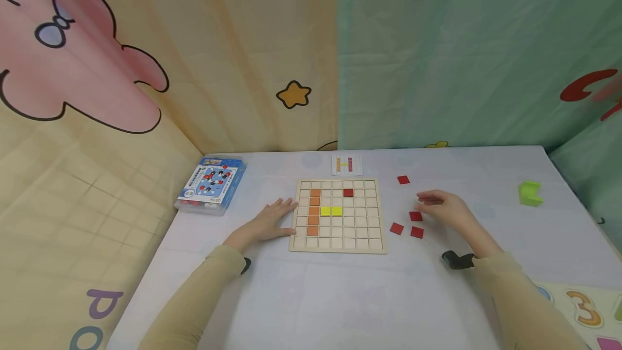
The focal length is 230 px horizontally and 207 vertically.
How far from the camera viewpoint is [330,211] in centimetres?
57.5

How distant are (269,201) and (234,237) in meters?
0.17

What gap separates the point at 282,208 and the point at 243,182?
0.18m

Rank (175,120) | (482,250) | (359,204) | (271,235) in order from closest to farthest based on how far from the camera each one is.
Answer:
1. (482,250)
2. (271,235)
3. (359,204)
4. (175,120)

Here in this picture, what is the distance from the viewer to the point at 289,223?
1.855 feet

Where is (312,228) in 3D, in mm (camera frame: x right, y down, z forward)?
(-2, 143, 552)

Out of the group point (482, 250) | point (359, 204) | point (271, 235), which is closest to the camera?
point (482, 250)

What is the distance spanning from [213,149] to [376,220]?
584 mm

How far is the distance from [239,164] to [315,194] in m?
0.25

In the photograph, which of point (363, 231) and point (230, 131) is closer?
point (363, 231)

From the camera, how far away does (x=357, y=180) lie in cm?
62.5

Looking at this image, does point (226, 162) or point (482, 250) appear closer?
point (482, 250)

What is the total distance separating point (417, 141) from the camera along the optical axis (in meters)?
0.66

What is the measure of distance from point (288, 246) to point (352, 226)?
16.2 centimetres

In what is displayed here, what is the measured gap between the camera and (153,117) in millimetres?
563

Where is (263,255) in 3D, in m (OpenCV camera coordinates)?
(-0.114, 0.204, 0.519)

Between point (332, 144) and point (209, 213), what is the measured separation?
42.2 cm

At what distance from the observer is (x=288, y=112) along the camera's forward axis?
60.4cm

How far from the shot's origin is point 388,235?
521 mm

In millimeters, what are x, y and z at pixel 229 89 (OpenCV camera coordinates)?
(-205, -232, 553)

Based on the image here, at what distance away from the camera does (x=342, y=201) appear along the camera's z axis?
1.943 feet

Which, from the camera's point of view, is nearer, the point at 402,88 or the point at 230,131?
the point at 402,88

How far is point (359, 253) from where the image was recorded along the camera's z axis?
0.51 meters
